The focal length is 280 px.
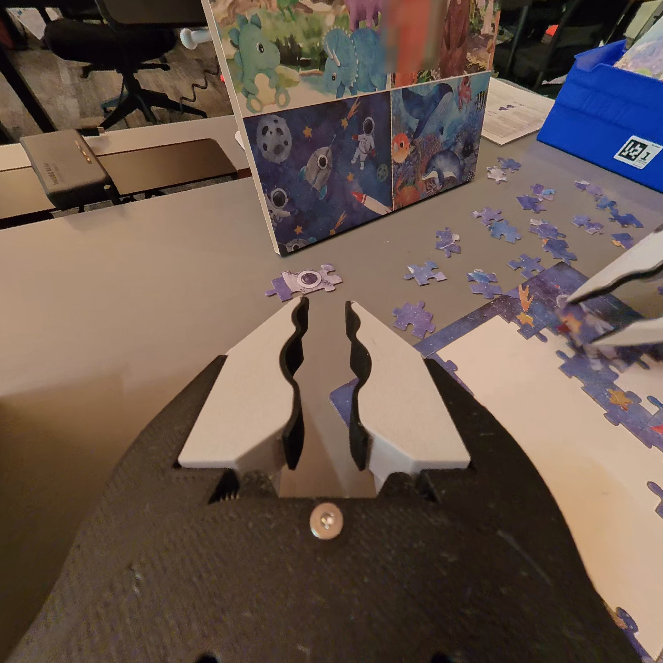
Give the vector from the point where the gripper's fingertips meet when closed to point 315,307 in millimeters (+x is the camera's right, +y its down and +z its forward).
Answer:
(-14, -7, 95)

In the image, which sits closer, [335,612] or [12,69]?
[335,612]

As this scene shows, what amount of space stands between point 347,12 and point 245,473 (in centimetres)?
31.7

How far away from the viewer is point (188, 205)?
0.311 metres

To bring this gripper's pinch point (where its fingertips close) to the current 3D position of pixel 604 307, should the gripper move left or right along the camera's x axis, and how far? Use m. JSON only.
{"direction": "right", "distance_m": 0.264}

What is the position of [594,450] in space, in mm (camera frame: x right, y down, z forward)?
(184, 83, 195)

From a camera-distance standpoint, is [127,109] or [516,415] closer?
[516,415]

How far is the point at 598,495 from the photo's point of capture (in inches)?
7.06

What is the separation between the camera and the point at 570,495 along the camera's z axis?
7.01 inches

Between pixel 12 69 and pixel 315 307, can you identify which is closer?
pixel 315 307

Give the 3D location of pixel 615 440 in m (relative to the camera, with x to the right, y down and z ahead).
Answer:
(0.204, 0.078, 0.199)

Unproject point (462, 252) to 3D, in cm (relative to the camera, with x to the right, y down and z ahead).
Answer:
(14.2, -8.6, 30.2)

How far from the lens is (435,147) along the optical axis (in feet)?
1.053

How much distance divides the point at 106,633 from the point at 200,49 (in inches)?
161.13

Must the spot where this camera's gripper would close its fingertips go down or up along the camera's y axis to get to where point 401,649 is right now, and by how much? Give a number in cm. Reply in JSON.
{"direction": "down", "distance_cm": 5.7}

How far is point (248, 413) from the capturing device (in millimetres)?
75

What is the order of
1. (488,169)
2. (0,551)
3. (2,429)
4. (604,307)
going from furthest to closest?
1. (488,169)
2. (604,307)
3. (2,429)
4. (0,551)

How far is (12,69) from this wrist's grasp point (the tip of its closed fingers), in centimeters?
194.4

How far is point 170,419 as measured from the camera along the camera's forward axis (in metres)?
0.073

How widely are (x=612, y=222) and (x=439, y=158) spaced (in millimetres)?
239

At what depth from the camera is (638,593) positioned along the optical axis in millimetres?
154

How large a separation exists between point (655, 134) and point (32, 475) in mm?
736

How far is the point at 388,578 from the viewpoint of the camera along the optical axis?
0.143 feet

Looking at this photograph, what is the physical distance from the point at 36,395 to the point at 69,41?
1.979 meters

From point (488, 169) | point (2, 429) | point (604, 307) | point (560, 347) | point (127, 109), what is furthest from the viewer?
point (127, 109)

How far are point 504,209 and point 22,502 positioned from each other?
0.506m

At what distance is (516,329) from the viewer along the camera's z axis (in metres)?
0.249
